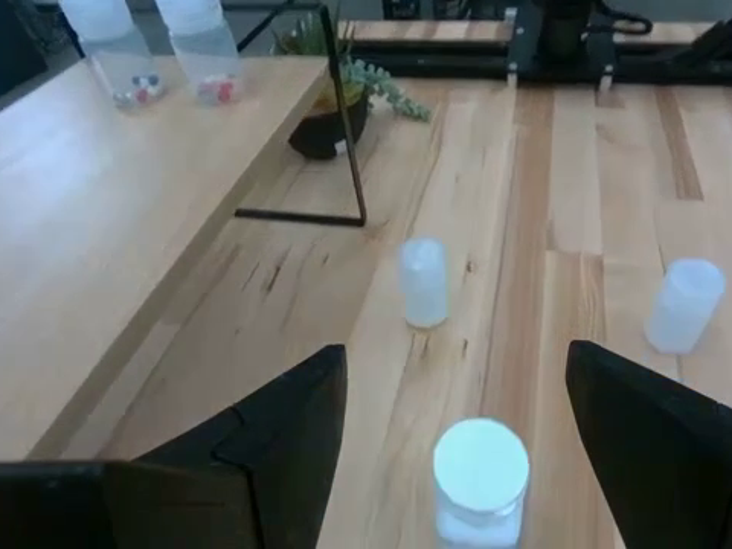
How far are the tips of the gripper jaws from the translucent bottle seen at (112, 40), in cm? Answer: It's 29.9cm.
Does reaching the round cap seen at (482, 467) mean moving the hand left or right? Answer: Right, judging by the image.
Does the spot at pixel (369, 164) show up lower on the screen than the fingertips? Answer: No.
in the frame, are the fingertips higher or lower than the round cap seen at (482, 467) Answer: In the frame, the fingertips appear higher than the round cap seen at (482, 467).
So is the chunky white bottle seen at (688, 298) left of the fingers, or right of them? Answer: Looks like right.
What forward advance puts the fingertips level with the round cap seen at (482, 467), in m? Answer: About 0.066m.
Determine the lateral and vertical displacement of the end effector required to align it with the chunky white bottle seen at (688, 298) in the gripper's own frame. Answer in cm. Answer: It's 15.5cm right and 5.4cm down.
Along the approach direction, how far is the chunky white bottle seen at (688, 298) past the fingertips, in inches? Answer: It's 6.9in.
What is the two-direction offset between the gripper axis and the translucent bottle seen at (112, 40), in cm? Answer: It's 18.4cm left and 8.9cm up.
